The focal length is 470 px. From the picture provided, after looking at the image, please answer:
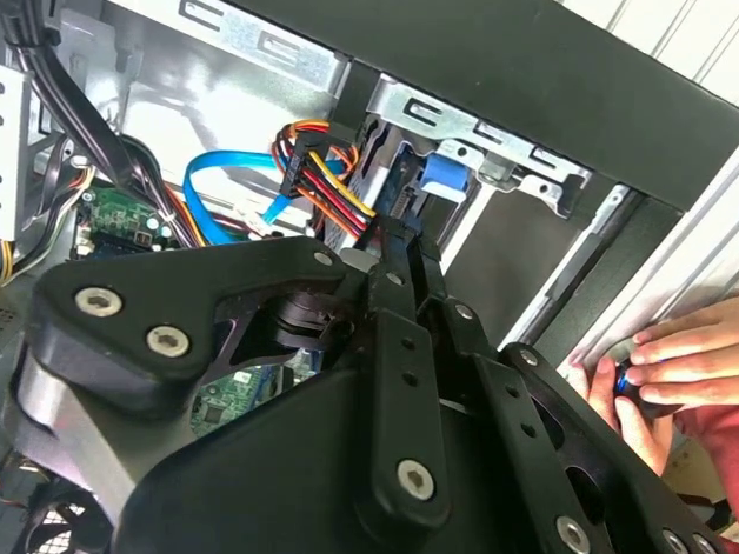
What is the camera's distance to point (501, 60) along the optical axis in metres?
0.137

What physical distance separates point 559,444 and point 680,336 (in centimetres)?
37.1

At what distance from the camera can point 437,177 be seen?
0.170 m

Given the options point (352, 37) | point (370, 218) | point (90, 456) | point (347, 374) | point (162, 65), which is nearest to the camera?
point (90, 456)

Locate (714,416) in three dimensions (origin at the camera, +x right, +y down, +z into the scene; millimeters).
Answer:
(475, 193, 636)

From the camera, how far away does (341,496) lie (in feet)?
0.210

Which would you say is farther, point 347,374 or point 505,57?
point 505,57

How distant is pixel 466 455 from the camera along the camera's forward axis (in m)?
0.082

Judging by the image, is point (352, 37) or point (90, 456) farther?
point (352, 37)

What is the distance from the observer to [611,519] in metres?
0.087

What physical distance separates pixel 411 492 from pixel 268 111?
287 mm

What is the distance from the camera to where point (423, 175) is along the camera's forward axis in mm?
171

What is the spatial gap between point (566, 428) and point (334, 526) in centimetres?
6.5

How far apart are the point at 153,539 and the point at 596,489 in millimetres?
84

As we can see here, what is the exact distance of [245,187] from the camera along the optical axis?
33.0cm

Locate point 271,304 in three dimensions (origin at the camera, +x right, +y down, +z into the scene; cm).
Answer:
(-2.2, 0.6, 10.7)

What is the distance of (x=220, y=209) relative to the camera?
0.326 metres

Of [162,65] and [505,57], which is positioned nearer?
[505,57]

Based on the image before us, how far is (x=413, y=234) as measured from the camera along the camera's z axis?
155 mm

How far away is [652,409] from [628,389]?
0.085 feet

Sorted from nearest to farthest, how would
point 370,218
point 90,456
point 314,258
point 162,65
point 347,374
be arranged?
point 90,456
point 347,374
point 314,258
point 370,218
point 162,65

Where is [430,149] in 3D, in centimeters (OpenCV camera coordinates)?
(2.1, -4.5, 16.5)

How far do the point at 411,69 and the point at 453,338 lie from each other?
7.9cm
